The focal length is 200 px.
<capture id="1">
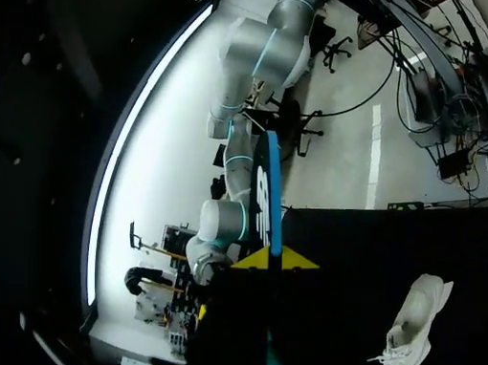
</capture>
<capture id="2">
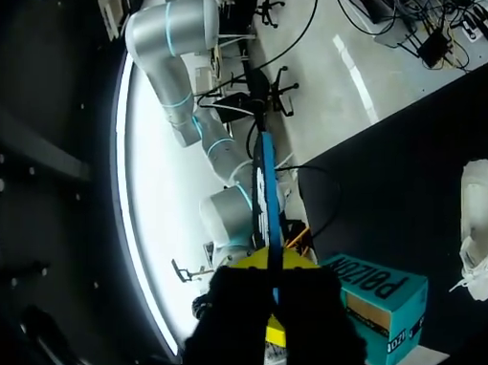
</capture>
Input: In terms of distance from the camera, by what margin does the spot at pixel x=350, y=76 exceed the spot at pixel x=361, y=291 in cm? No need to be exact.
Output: Something like 88 centimeters.
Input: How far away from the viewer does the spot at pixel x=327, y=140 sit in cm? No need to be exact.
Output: Estimated at 182 centimeters.
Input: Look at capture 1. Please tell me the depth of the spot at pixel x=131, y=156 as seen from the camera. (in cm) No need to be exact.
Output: Close to 291 centimeters.
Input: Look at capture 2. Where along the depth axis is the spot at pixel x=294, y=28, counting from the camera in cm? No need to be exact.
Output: Maybe 182 centimeters.
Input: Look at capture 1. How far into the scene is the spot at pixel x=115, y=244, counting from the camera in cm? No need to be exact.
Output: Estimated at 272 centimeters.
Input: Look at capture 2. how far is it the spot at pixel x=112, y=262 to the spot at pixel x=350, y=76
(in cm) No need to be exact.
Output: roughly 379 centimeters
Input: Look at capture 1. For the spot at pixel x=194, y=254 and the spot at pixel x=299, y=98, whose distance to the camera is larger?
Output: Probably the spot at pixel x=299, y=98.
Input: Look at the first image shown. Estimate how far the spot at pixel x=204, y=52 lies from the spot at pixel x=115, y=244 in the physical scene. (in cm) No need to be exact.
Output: Best guess: 385 centimeters.
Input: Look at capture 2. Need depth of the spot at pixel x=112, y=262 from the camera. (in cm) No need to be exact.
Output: Roughly 248 centimeters.
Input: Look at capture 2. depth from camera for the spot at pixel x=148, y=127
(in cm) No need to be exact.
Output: That's 315 centimeters.
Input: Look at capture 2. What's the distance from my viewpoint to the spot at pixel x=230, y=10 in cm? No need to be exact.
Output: 198 centimeters from the camera.
